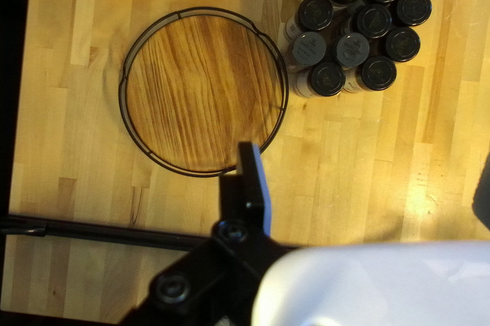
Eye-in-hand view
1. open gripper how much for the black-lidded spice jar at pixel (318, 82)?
It's about 4.0 centimeters across.
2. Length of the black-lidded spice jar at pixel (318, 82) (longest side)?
I'd put the black-lidded spice jar at pixel (318, 82) at 7.0 centimeters.
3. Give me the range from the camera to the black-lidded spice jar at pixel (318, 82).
Approximately 50.0 centimeters.
